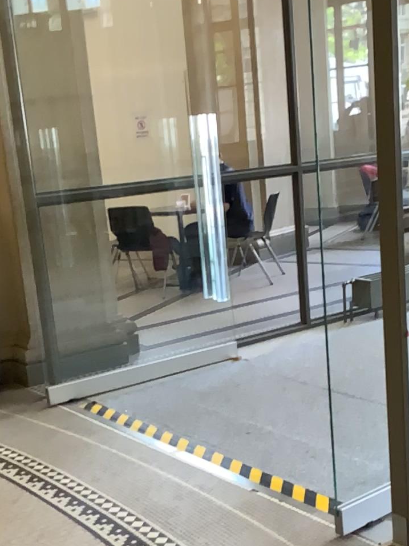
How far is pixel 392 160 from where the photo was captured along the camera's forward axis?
287cm

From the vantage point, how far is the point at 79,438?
4.53 meters

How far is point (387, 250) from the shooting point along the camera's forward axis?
9.60 ft

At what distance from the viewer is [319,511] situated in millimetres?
3438

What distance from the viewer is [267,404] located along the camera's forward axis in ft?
15.7

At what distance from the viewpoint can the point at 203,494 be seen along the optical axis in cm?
371
